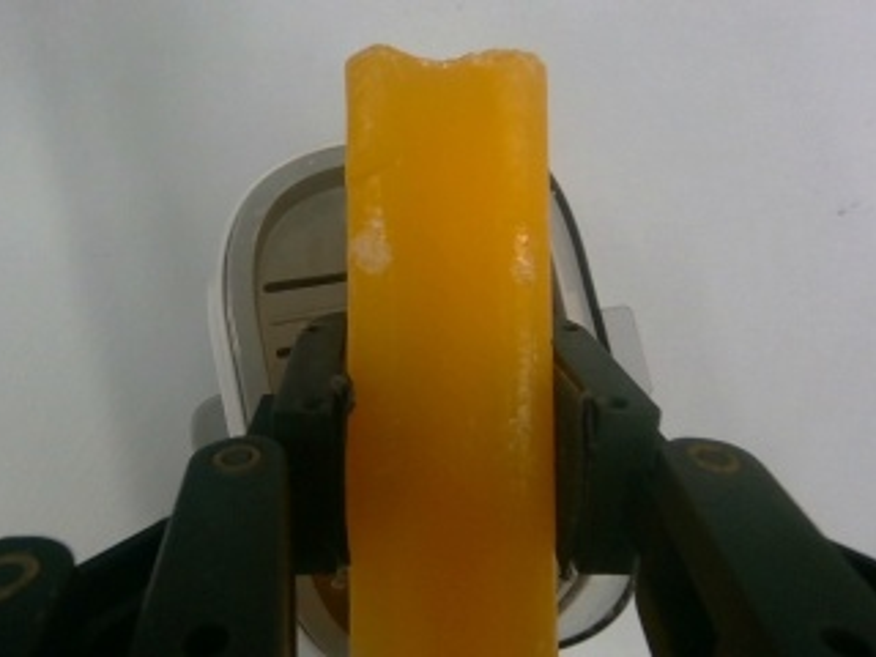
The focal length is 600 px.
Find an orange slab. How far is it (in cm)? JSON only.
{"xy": [453, 247], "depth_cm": 8.1}
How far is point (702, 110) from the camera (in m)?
0.191
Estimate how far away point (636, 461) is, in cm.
7.5
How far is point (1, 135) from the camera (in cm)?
19.0
